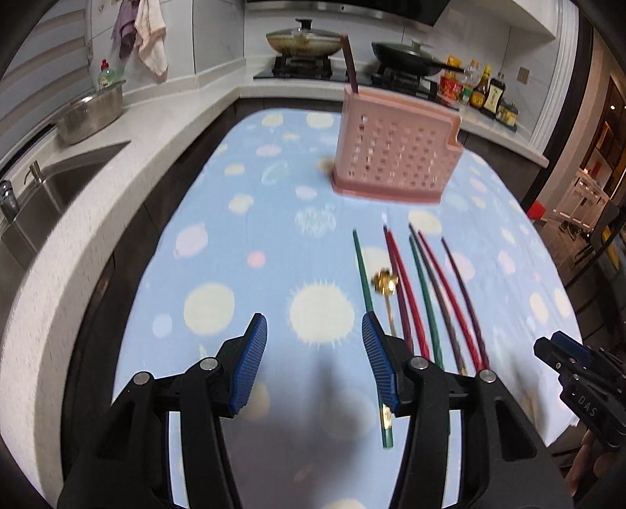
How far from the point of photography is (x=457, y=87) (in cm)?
81.4

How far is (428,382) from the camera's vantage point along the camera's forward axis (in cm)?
6.4

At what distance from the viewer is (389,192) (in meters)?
0.34

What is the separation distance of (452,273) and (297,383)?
223 mm

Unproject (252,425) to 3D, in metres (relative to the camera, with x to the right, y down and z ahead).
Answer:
(-0.048, 0.135, 0.152)

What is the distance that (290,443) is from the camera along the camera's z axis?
14.5 centimetres

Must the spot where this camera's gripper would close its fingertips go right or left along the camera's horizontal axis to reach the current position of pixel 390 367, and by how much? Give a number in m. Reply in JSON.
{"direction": "right", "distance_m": 0.028}

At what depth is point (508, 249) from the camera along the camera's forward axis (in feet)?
1.01

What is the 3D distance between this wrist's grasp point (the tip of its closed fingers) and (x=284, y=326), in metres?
0.09

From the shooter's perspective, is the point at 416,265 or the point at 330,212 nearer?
the point at 416,265

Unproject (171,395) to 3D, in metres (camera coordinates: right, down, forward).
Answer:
(-0.049, 0.049, 0.062)

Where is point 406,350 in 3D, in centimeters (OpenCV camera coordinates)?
(3.7, 3.8, 8.5)

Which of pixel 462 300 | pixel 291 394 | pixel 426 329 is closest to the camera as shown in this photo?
pixel 291 394

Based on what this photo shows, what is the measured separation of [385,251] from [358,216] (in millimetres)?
63

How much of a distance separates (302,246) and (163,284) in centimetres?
16.1

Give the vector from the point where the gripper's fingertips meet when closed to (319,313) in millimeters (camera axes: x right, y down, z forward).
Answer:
(6, 21, 91)

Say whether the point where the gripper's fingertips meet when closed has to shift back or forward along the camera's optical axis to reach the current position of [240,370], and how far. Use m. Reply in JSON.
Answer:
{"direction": "back", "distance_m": 0.054}

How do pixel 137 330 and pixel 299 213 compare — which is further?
pixel 299 213

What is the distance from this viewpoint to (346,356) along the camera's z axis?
19.7 centimetres

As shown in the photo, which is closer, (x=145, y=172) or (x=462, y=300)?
(x=462, y=300)

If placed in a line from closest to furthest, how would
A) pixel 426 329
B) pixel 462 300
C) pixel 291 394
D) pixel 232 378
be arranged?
pixel 232 378 < pixel 291 394 < pixel 426 329 < pixel 462 300

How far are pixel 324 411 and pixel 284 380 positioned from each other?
4.2 centimetres

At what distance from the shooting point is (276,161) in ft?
1.23

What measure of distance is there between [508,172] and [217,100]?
112.5 centimetres

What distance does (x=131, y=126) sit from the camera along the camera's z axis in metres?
0.38

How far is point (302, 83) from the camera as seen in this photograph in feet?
1.99
